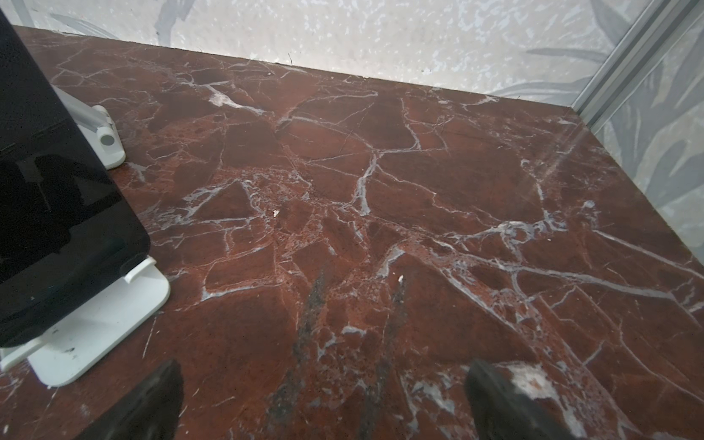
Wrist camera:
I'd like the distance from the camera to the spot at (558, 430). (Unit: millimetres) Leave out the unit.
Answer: 72
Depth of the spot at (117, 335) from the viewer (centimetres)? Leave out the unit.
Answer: 14.0
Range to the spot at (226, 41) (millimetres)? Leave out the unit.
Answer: 382
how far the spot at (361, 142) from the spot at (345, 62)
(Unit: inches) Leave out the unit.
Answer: 7.1
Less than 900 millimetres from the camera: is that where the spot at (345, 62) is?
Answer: yes
